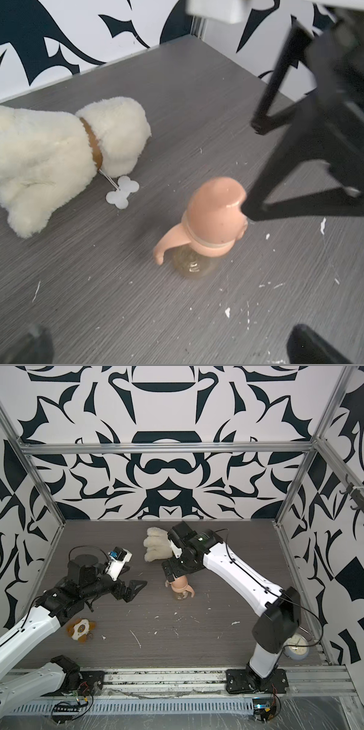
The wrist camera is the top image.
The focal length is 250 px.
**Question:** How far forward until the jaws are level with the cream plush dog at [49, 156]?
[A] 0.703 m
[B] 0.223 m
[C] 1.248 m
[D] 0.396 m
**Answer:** B

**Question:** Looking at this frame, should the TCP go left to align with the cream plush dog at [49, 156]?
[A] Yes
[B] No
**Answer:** A

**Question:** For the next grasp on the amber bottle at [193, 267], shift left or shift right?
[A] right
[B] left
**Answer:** A

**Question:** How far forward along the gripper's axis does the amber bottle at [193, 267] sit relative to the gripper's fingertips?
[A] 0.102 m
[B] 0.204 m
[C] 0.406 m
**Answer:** B

